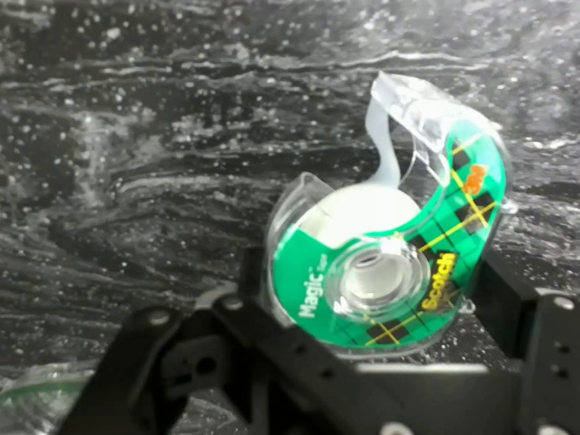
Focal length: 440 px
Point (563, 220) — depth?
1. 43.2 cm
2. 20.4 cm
2.
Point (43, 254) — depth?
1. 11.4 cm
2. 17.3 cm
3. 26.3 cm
2.
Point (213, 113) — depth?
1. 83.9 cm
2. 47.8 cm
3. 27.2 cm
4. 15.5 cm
4.
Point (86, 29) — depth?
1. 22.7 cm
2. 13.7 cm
2.
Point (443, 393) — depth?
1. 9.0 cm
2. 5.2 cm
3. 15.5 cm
1.
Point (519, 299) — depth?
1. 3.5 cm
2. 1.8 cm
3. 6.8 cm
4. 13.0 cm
4.
